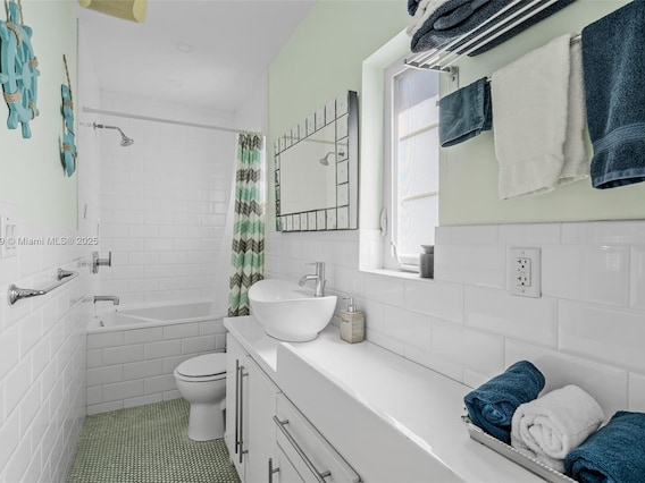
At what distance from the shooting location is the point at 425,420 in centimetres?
87

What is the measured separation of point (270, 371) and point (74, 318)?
1.41 m

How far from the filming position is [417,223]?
5.01ft

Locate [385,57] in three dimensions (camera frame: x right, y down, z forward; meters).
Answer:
(0.27, -0.80, 1.59)

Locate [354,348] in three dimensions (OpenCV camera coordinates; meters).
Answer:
(0.13, 0.43, 1.47)

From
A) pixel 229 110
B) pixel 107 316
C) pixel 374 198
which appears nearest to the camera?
pixel 374 198

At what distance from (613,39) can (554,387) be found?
0.75 m

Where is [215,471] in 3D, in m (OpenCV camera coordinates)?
(-0.58, 1.25, 1.98)

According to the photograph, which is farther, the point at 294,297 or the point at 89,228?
the point at 89,228

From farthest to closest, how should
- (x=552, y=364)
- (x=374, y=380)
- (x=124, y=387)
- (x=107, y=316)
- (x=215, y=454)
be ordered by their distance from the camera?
(x=107, y=316), (x=124, y=387), (x=215, y=454), (x=374, y=380), (x=552, y=364)

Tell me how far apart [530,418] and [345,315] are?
931 mm

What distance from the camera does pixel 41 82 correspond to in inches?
55.8

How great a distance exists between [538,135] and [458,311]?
0.54 metres

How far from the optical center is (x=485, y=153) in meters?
1.07

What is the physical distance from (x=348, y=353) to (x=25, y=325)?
1094mm

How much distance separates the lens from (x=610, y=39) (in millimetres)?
723

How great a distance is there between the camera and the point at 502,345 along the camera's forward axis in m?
0.99

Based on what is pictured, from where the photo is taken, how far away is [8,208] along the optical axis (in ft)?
3.32

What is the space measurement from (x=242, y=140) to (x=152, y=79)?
43.3 inches

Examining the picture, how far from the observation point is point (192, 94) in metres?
3.47

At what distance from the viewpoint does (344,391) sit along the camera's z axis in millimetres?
880

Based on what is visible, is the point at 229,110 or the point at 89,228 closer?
the point at 89,228

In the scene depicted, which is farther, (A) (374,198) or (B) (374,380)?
(A) (374,198)
